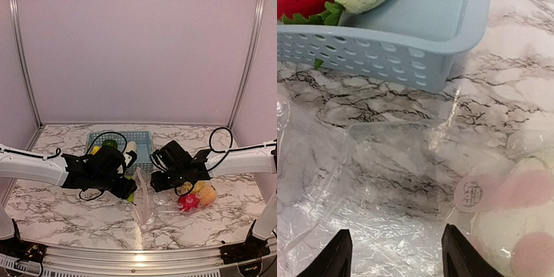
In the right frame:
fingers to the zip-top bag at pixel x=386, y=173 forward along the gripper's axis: 2.6 in
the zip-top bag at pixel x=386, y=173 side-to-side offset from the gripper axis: 0.3 in to the left
